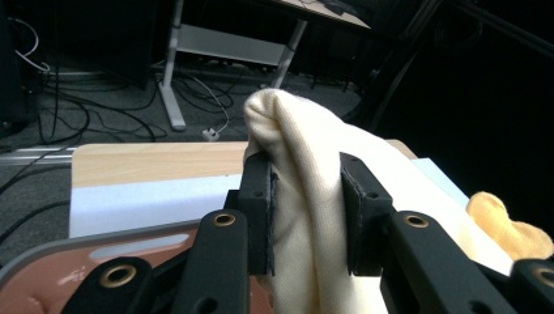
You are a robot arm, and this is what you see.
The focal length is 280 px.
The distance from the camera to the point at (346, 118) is 178 cm.
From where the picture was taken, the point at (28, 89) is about 113 cm away.
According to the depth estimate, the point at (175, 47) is 150 cm from the camera.
